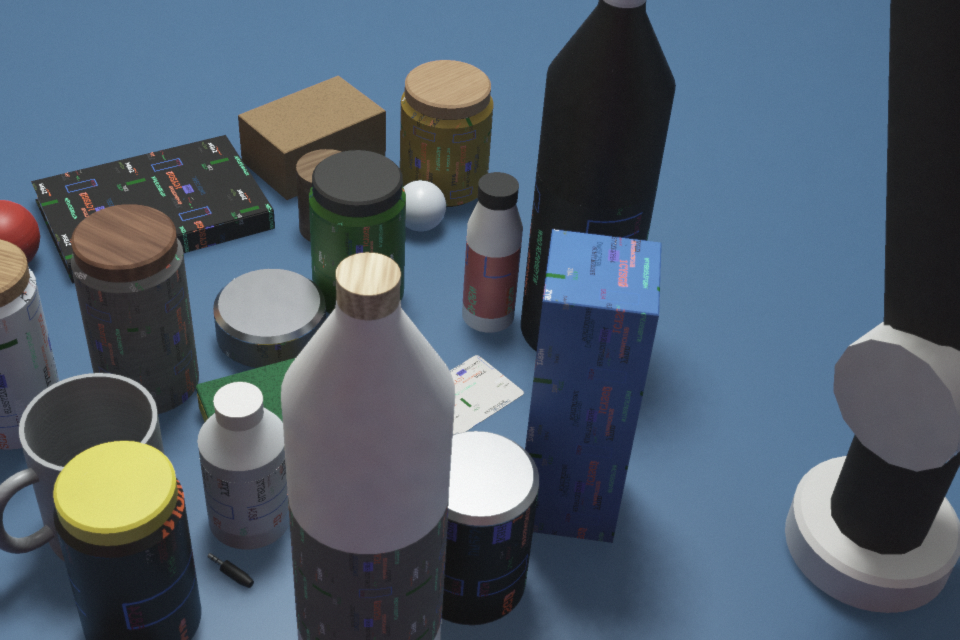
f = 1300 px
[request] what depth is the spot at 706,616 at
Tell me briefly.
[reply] It's 847mm away.
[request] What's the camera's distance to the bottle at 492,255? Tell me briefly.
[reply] The camera is 978mm from the bottle at 492,255.
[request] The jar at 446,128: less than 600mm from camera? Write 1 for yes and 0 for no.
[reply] 0
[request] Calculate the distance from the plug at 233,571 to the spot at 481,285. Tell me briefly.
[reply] The distance is about 294mm.
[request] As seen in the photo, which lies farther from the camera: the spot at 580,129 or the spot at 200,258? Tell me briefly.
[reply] The spot at 200,258, it's more distant.
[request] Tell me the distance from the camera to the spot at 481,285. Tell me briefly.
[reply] That's 1000mm.
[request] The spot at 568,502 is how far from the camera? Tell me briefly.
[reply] 863mm from the camera.
